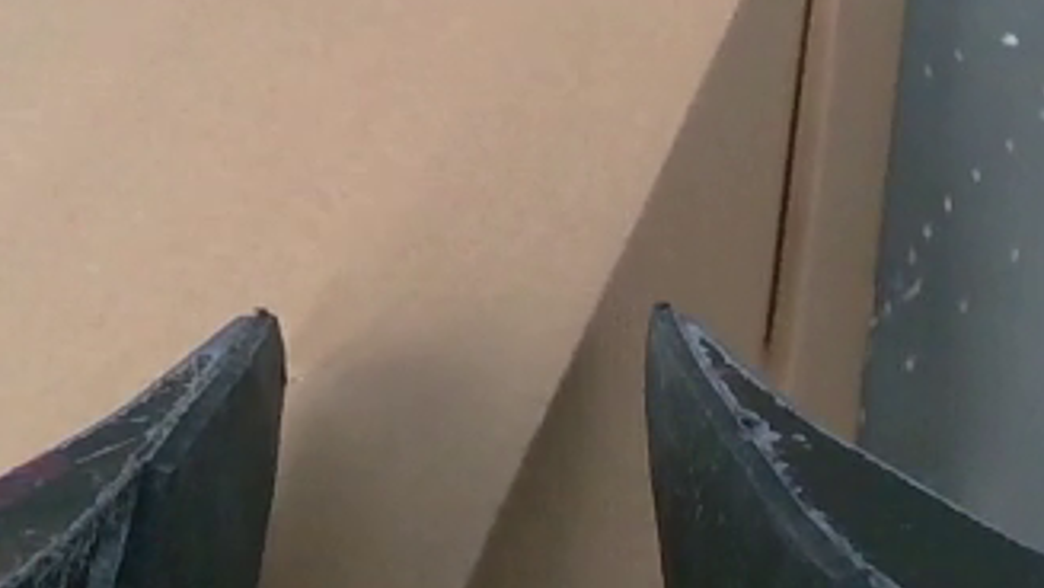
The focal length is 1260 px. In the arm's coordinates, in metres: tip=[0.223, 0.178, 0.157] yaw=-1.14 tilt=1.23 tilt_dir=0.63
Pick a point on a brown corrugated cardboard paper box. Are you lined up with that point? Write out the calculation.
Brown corrugated cardboard paper box: at (454, 103)
Spot straight below the gripper: (490, 348)
Error right in the picture: about -0.017 m
Error up in the picture: about 0.042 m
Picture right, in the arm's axes = (cos(yaw), sin(yaw)) = (cos(-1.14), sin(-1.14)) = (0.418, -0.909)
Picture up, in the arm's axes = (-sin(yaw), cos(yaw)) = (0.909, 0.418)
Move = error right * picture right + error up * picture up = -0.017 * (0.418, -0.909) + 0.042 * (0.909, 0.418) = (0.031, 0.033) m
Target = tip + move = (0.223, 0.178) + (0.031, 0.033) = (0.254, 0.211) m
Length of the move = sqrt(0.031^2 + 0.033^2) = 0.045 m
Lined up (within 0.02 m)? 0.045 >= 0.02, so no
